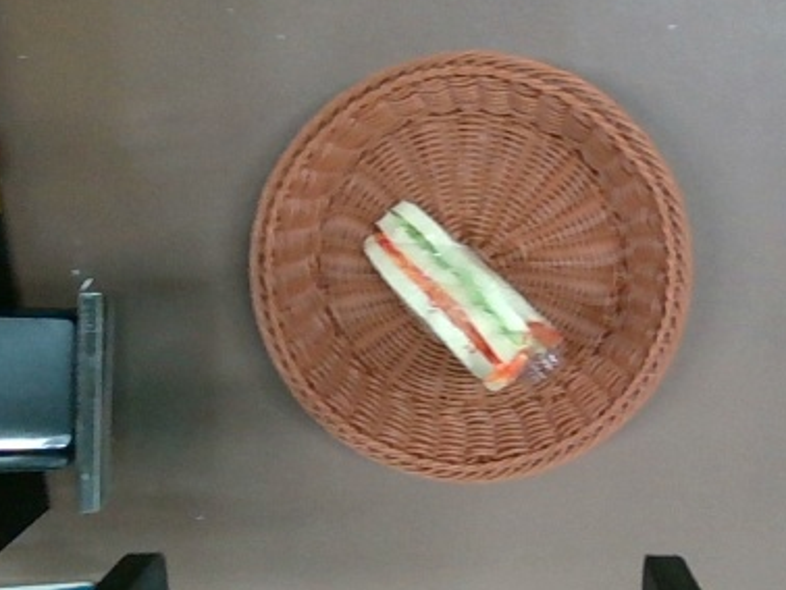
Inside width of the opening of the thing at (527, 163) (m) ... 0.274 metres
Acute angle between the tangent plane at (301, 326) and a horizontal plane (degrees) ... 57°
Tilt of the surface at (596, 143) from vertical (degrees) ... 27°
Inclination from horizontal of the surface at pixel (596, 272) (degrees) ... 2°
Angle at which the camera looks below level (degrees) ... 75°
